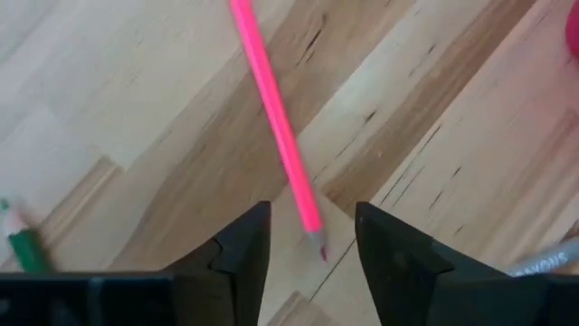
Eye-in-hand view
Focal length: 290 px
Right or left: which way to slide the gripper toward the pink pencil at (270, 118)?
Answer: Left
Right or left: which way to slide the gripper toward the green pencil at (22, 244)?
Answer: Left
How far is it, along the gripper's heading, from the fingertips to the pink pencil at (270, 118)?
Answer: 0.028 meters
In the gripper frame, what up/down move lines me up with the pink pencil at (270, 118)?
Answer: Up 0.032 meters
